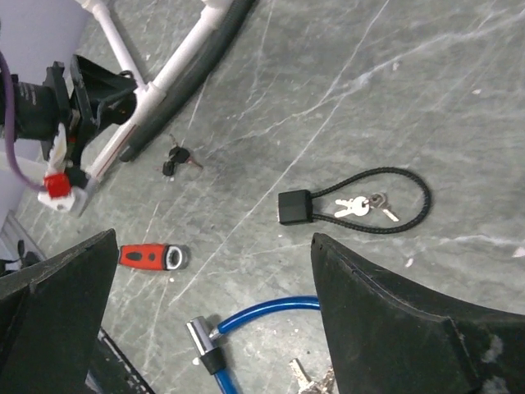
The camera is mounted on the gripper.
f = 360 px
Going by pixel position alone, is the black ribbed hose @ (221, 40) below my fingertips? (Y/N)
N
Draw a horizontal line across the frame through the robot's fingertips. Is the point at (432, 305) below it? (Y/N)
Y
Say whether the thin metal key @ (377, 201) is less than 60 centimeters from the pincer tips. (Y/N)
Y
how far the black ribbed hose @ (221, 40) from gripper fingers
~41.6 centimeters
